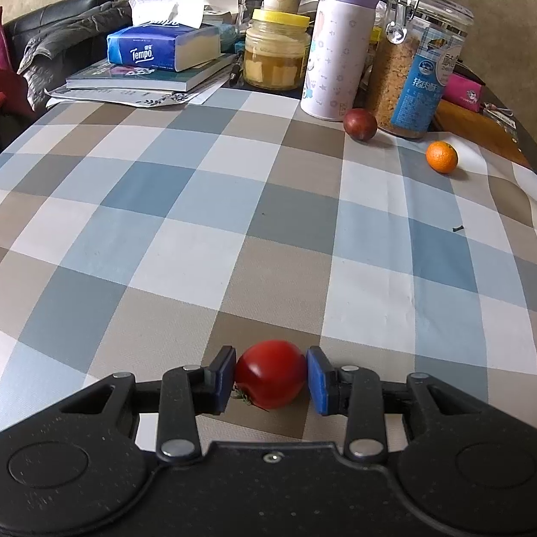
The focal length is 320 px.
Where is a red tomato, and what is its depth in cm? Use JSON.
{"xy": [272, 370], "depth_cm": 13.7}
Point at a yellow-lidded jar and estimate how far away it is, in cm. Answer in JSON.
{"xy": [276, 39], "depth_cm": 31.5}
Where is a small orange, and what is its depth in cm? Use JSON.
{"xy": [441, 155], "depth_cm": 29.4}
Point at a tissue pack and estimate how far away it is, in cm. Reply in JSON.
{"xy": [165, 45], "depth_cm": 32.4}
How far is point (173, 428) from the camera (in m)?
0.066
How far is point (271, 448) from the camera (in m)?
0.061
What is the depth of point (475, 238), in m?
0.257
